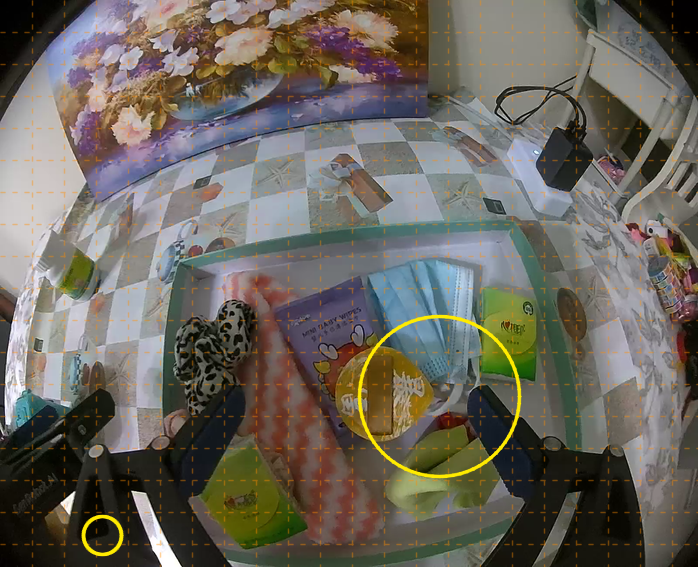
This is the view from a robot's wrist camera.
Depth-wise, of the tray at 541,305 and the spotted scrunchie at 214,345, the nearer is the spotted scrunchie.
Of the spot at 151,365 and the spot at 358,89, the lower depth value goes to the spot at 151,365.
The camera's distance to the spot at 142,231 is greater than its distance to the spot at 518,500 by 0.12 meters.
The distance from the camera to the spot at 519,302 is 0.17 meters.
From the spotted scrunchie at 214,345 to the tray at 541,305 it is 0.24 meters.
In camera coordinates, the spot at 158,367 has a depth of 0.19 meters.
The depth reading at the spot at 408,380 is 0.14 meters.
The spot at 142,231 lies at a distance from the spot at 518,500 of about 0.48 meters.
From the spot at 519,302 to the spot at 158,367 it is 0.31 meters.
